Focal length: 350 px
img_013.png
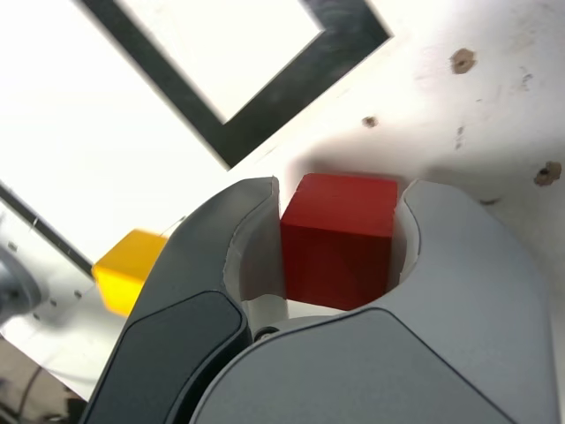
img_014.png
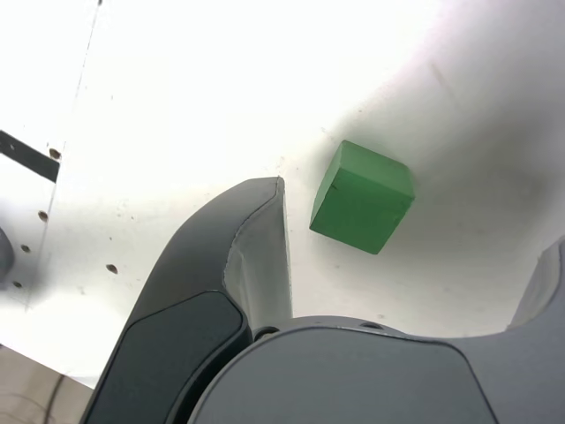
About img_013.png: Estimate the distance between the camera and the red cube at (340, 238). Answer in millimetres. 115 mm
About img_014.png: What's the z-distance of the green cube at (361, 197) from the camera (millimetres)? 168 mm
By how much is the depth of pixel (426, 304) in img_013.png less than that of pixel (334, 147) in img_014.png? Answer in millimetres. 138 mm
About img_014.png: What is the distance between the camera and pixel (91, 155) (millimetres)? 235 mm
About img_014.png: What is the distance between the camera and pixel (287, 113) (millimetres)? 194 mm
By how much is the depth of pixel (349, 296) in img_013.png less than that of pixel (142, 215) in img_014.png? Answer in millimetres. 131 mm
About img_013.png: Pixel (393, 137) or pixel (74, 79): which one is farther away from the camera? pixel (74, 79)
